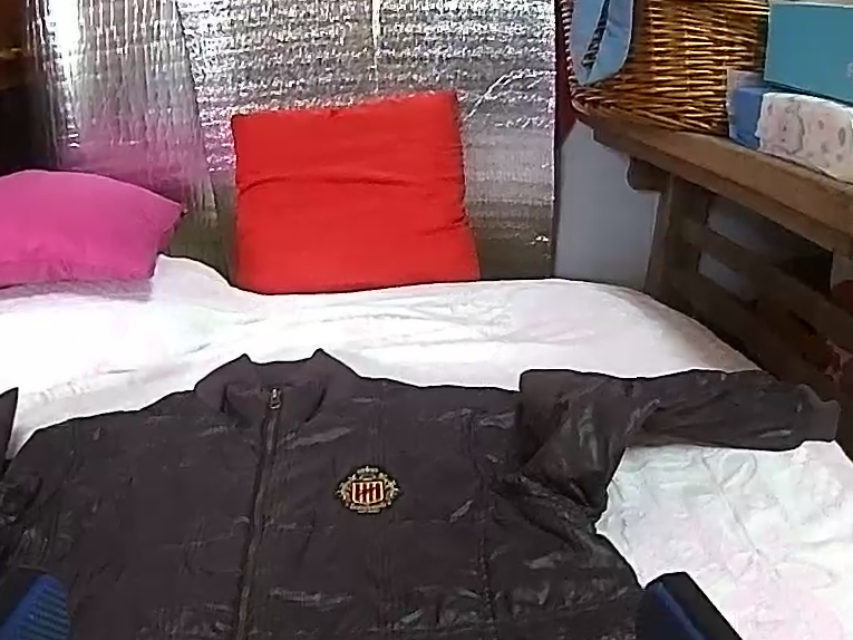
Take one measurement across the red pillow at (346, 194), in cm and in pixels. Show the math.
Real size ≈ 39.2 cm
Opposite edges: (236, 203), (463, 185)
Apparent size = √((463 - 236)² + (203 - 185)²) = 228 px
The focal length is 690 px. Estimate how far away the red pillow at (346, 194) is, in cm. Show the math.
Distance from the camera = focal length × real size / apparent size = 690 × 39.2 / 228 = 118.6 cm
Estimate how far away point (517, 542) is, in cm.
46.1
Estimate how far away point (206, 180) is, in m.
1.262
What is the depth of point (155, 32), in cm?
112.6
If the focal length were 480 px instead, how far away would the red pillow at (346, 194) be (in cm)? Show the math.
Distance from the camera = focal length × real size / apparent size = 480 × 39.2 / 228 = 82.5 cm
